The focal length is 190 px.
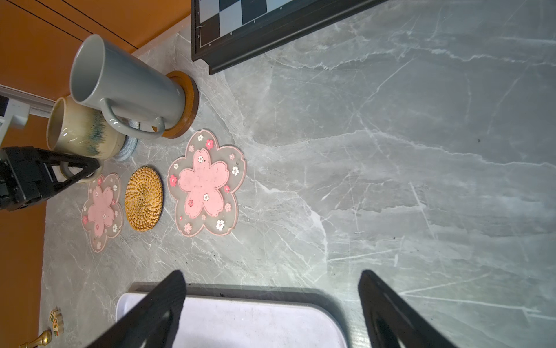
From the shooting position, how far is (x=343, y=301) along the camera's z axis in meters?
0.204

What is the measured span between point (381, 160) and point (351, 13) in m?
0.164

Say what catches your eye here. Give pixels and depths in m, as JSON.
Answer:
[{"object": "tall grey mug", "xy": [126, 88], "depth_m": 0.241}, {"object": "grey spiral coaster", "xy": [128, 149], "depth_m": 0.381}, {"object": "beige mug", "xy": [81, 132], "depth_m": 0.303}, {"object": "pink flower coaster", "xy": [102, 210], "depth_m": 0.405}, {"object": "tan rattan round", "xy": [143, 199], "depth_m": 0.348}, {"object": "brown ringed disc", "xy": [188, 102], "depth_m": 0.315}]

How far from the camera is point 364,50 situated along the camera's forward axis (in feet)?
0.717

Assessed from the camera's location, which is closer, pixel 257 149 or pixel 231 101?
pixel 257 149

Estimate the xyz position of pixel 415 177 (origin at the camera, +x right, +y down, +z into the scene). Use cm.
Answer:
(13.8, 0.6, 18.8)

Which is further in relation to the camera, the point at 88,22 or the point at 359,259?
the point at 88,22

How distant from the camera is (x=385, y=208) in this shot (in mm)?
196

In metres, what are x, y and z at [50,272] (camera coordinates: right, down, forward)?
(-0.550, 0.238, 0.483)

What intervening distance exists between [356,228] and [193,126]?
0.278 metres

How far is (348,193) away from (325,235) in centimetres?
5.0

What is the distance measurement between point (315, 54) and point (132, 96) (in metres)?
0.238

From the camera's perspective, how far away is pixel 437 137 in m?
0.183

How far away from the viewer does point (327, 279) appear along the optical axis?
0.212m

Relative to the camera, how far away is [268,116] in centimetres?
26.3

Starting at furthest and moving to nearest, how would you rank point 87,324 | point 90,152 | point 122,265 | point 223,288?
point 87,324, point 122,265, point 90,152, point 223,288

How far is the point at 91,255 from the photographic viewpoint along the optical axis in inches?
16.25

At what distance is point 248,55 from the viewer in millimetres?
281
